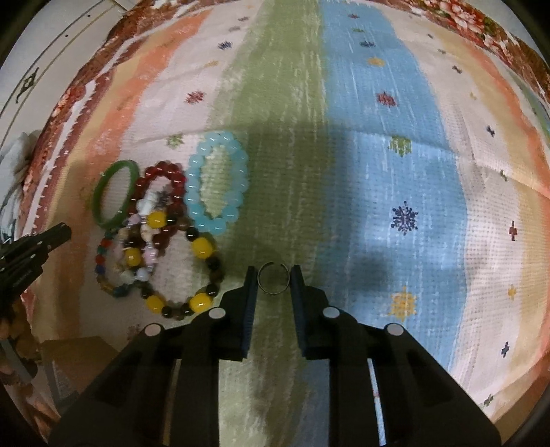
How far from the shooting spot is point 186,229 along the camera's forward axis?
5.36 inches

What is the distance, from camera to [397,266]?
11.8 cm

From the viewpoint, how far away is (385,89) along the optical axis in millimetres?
154

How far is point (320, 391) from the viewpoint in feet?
0.338

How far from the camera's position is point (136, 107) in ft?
0.647

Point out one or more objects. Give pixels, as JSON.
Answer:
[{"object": "thin open metal ring", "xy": [273, 277]}, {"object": "brown box", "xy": [79, 358]}, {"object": "light blue bead bracelet", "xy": [218, 182]}, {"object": "green bangle", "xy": [115, 194]}]

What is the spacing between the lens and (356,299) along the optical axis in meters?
0.118

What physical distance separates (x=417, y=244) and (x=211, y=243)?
14.2cm

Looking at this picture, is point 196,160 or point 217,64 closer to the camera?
point 196,160

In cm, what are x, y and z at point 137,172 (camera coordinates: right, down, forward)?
(-13.1, -4.8, 16.7)

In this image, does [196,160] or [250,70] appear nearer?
[196,160]

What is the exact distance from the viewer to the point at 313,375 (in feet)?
0.352

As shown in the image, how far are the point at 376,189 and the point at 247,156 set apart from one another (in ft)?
0.317

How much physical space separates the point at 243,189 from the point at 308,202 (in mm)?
46

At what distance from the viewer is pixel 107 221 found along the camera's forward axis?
0.522 feet

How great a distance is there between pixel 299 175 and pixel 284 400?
157mm

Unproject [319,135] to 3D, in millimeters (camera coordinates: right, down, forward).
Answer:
(34, -66, 149)

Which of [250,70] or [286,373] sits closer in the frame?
[286,373]
